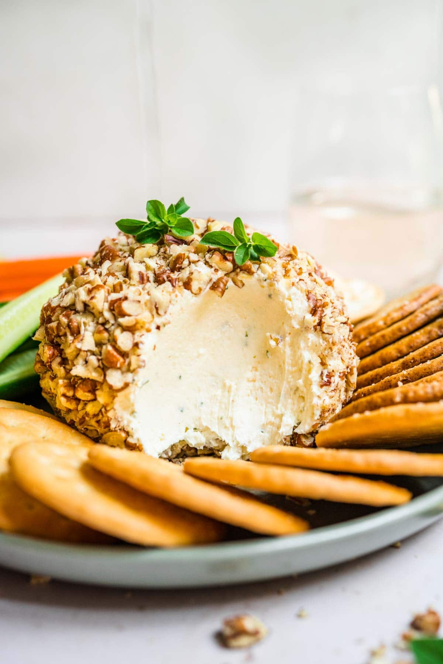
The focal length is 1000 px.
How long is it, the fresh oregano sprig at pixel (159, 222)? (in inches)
0.9
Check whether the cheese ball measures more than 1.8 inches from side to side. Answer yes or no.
yes
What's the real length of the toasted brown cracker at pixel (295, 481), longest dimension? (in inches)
2.3
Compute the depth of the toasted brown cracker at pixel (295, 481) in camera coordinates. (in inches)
10.0
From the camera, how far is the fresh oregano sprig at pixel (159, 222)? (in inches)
13.0
